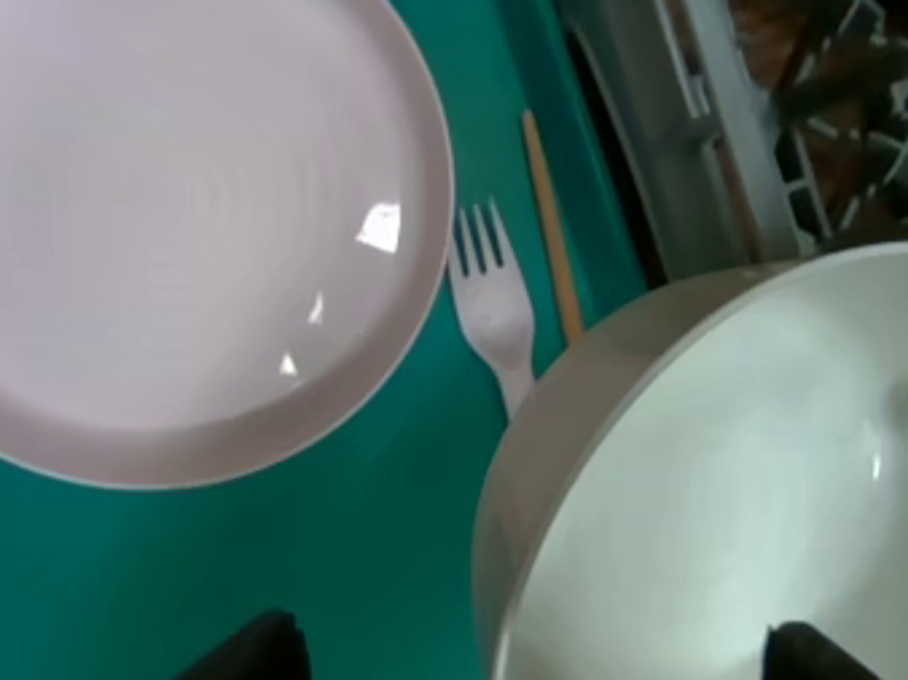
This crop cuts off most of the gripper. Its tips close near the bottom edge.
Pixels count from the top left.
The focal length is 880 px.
left/right shift for the white fork (millimetres): 14 left
the white plate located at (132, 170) forward offset from the jaw tips along the tool axis (millimetres): 202
the wooden stick fingertip range (millimetres): 222
alignment offset from the gripper axis to the white plate (millimetres): 129 left; 1 up
the white fork distance from viewpoint (millimetres): 298
